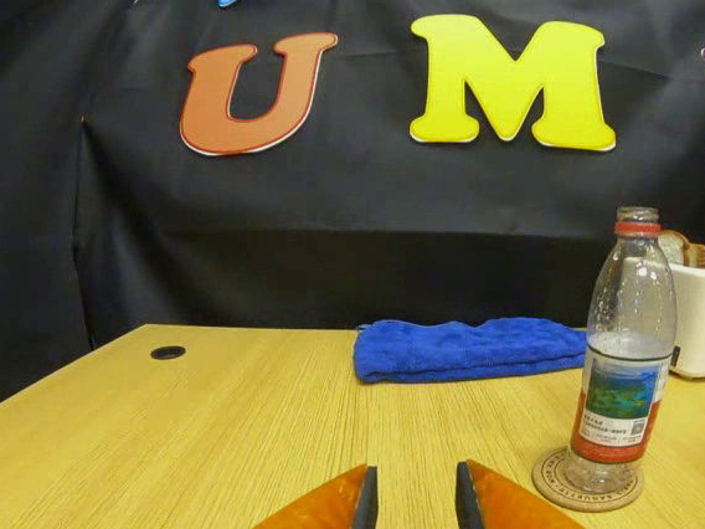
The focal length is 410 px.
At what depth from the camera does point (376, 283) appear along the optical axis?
64.5 centimetres

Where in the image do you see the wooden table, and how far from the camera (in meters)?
(153,450), 0.280 meters

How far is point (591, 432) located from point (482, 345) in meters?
0.276

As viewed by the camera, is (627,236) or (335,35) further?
(335,35)

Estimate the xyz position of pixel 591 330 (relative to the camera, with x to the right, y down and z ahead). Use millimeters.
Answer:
(147, 45, 211)

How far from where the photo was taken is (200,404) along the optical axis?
37.9 cm

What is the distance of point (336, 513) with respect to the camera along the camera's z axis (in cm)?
9.8

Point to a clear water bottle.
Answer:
(624,375)

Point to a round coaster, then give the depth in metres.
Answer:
(552, 482), 0.220 metres

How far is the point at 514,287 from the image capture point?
0.602 m

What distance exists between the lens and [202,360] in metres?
0.513

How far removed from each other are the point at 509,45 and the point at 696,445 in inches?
28.70

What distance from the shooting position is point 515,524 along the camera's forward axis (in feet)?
0.263

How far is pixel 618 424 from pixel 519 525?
166mm

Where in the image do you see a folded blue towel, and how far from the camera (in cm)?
[469,348], 47.6 cm

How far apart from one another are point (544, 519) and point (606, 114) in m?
0.697

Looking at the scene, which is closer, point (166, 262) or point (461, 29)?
point (461, 29)

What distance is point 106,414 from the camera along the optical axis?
0.335 meters

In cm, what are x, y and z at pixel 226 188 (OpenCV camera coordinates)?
(-23.1, -15.9, 68.6)

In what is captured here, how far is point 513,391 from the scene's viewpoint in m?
0.395

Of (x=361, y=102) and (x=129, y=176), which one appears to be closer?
(x=361, y=102)
